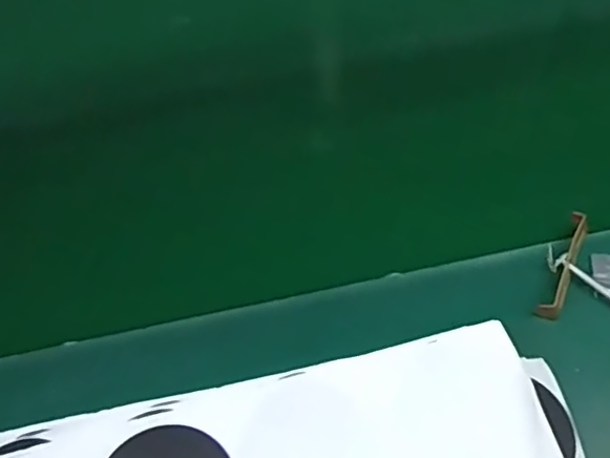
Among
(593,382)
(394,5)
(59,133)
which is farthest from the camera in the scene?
(394,5)

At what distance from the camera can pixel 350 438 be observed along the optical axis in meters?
0.409

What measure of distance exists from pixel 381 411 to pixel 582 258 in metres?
0.228

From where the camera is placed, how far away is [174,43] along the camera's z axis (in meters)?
0.696

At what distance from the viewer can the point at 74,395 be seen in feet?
1.668

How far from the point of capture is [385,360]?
17.13 inches

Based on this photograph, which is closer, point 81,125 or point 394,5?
point 81,125

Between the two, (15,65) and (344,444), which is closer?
(344,444)

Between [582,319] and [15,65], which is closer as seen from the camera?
[582,319]

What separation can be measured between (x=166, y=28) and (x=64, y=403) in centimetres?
41.7

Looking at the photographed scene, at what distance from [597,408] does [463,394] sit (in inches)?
4.87

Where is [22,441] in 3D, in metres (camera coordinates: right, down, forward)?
(-0.208, 0.157, 0.461)

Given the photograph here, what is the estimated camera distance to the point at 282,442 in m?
0.408

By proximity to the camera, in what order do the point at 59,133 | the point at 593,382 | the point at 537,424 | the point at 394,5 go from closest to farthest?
1. the point at 537,424
2. the point at 593,382
3. the point at 59,133
4. the point at 394,5

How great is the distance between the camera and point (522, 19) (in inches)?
36.88

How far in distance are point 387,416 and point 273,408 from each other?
77 mm

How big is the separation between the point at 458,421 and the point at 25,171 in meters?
0.478

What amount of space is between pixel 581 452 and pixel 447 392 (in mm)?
116

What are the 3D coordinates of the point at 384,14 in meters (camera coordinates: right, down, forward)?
(0.114, -0.308, 0.884)

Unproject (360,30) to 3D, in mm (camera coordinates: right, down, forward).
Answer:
(79, -282, 879)

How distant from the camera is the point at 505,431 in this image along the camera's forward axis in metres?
0.400

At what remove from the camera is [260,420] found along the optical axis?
412 millimetres

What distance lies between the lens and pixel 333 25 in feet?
2.806
